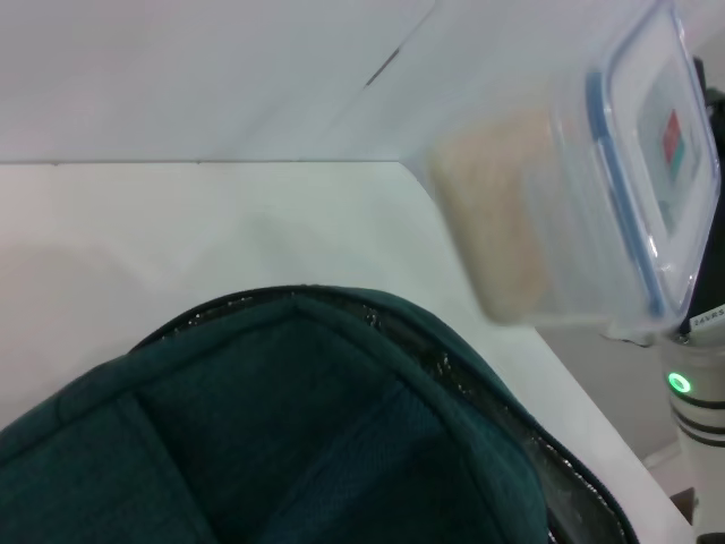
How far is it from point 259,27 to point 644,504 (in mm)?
607

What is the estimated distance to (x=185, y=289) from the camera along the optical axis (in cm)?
45.7

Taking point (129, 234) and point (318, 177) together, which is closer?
point (129, 234)

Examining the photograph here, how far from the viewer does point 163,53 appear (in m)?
0.411

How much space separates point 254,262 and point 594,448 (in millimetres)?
432

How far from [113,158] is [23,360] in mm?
177

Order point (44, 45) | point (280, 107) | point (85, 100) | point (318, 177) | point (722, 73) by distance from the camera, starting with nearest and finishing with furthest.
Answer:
1. point (44, 45)
2. point (85, 100)
3. point (280, 107)
4. point (318, 177)
5. point (722, 73)

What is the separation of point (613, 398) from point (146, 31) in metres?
1.541

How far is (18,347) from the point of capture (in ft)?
1.149

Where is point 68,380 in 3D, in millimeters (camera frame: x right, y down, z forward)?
(-148, 54, 359)

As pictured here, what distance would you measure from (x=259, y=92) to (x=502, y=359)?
1.228 feet

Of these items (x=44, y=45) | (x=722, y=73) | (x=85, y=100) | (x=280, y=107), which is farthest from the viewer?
(x=722, y=73)

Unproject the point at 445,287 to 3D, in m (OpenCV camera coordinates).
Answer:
(0.095, 0.013, 0.727)

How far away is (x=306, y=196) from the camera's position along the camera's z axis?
2.098 feet

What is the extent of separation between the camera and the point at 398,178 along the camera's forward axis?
0.812m

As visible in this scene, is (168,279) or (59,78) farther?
(168,279)

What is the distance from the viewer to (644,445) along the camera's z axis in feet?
5.487

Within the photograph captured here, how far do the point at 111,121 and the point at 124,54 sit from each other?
59 millimetres

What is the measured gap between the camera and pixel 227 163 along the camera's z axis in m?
0.578

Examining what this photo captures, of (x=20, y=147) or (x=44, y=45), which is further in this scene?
(x=20, y=147)

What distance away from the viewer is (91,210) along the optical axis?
1.449 feet

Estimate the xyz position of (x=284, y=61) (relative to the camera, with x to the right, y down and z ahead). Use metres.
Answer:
(-0.050, -0.153, 0.496)

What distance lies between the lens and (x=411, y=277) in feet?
2.260
